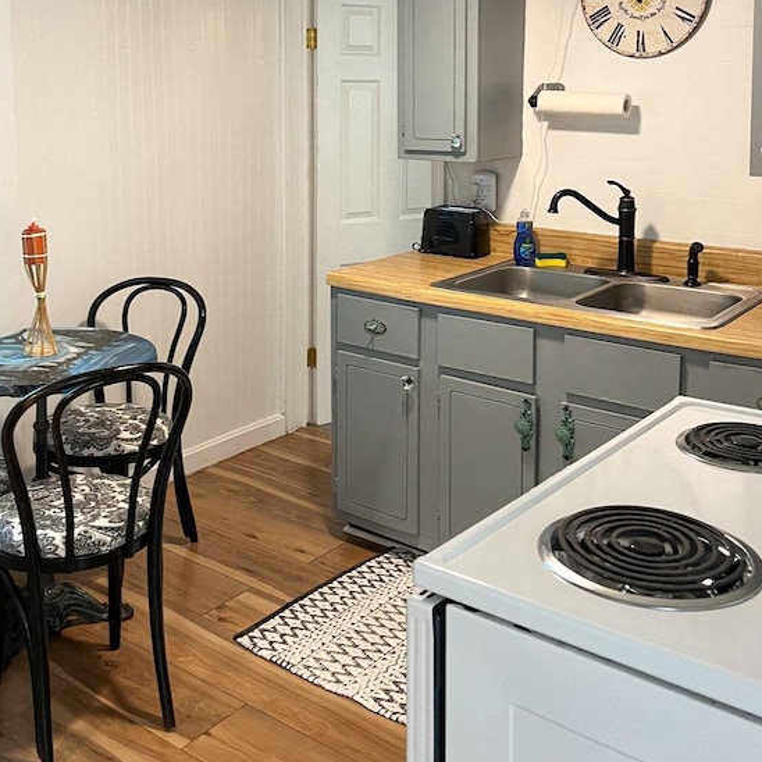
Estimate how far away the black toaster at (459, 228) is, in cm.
400.4
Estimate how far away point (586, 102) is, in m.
3.71
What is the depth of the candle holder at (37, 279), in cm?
317.6
